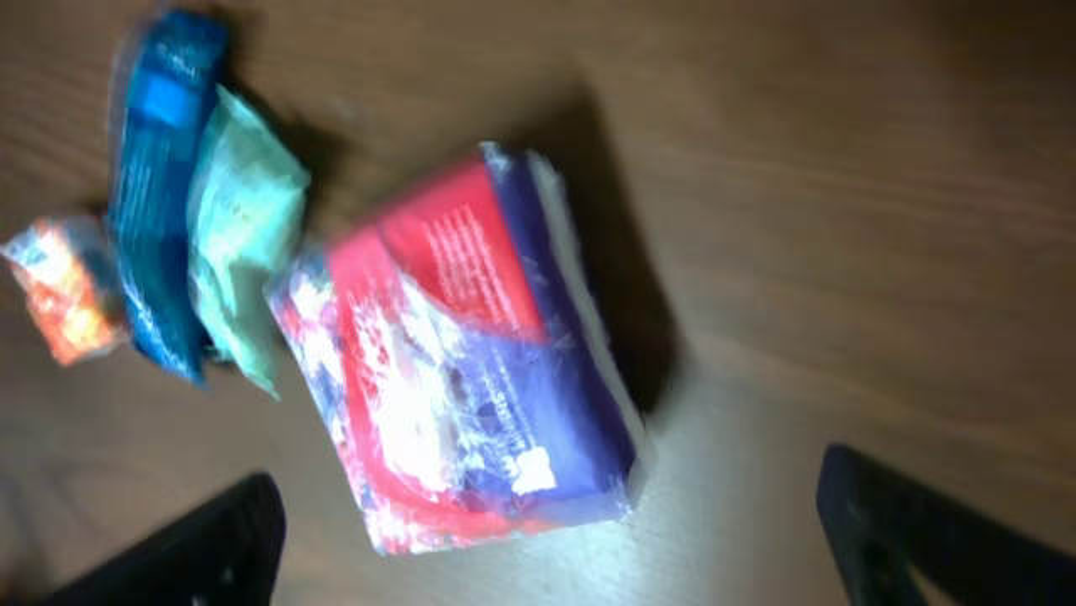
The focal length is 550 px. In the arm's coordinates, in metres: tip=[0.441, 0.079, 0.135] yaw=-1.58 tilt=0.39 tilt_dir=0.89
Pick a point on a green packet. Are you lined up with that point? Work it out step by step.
Green packet: pixel (253, 179)
Where the gripper would land: (640, 322)
Error right in the picture ~ -0.164 m
Error up in the picture ~ 0.059 m
Picture right, in the arm's axes = (cos(yaw), sin(yaw)) = (cos(-1.58), sin(-1.58)) = (-0.009, -1.000)
Picture up, in the arm's axes = (-sin(yaw), cos(yaw)) = (1.000, -0.009)
Move = error right * picture right + error up * picture up = -0.164 * (-0.009, -1.000) + 0.059 * (1.000, -0.009) = (0.060, 0.163) m
Goal = tip + move = (0.441, 0.079) + (0.060, 0.163) = (0.501, 0.242) m
Distance to move = sqrt(0.060**2 + 0.163**2) = 0.174 m
Lined up (within 0.02 m)? 0.174 >= 0.02, so no
